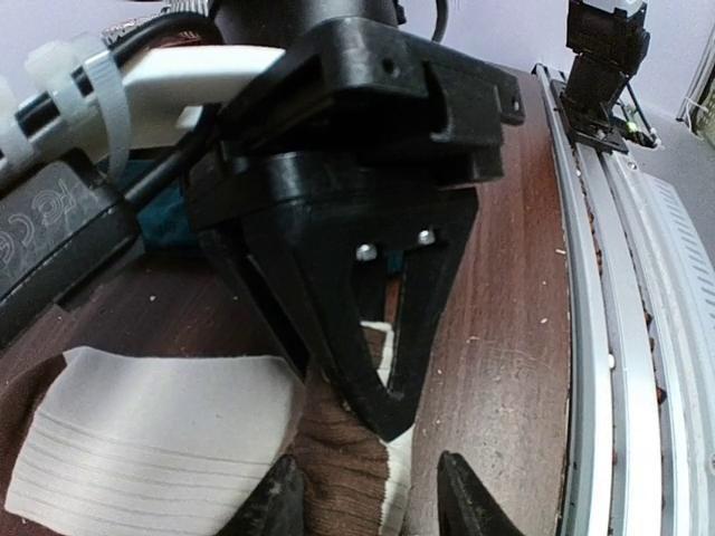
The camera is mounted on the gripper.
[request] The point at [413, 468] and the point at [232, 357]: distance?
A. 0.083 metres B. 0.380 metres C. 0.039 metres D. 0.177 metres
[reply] A.
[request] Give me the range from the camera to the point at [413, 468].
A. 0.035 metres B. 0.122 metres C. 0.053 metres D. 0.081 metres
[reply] B.
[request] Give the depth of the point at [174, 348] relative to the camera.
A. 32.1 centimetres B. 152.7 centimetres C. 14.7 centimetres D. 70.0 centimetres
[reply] C.
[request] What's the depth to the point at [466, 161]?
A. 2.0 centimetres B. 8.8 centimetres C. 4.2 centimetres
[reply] B.
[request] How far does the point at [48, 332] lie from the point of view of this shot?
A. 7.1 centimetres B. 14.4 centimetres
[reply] B.
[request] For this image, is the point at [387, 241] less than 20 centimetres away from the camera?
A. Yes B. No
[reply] A.
